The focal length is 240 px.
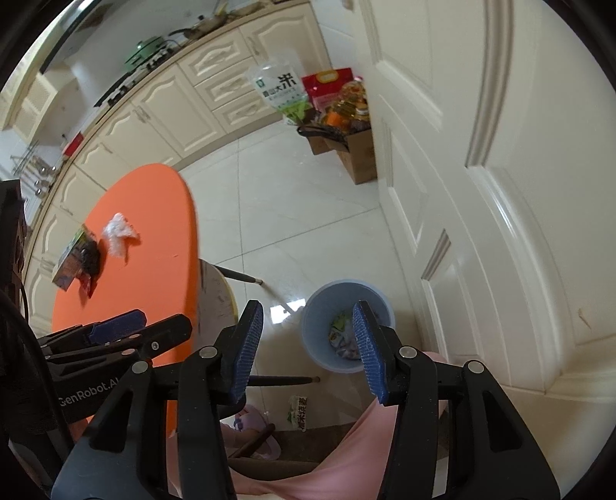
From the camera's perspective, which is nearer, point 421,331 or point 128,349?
point 128,349

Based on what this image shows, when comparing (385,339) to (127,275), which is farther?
(127,275)

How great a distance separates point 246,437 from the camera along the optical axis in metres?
0.589

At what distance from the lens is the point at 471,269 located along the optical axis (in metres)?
0.256

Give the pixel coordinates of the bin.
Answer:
(319, 319)

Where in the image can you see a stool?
(216,292)

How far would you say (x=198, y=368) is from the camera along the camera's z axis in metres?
0.067

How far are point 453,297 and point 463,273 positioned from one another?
0.320ft

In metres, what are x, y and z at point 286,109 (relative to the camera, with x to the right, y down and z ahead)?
(-0.113, -0.817, 1.227)

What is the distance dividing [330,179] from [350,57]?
588 mm

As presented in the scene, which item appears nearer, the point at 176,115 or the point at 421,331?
the point at 421,331

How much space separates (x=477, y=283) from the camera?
0.802 feet

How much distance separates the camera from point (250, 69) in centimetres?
103.6

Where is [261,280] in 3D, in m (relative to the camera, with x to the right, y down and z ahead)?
(-0.187, 0.134, 0.979)

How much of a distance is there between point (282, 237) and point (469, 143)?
0.903m

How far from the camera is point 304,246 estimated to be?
987mm

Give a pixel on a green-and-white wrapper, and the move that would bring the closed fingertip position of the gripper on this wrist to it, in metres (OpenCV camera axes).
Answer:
(298,414), offset (-0.027, 0.547, 0.561)

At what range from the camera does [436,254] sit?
398mm

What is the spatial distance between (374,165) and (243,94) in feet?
3.019

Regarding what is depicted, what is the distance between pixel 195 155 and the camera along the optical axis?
1.491 meters
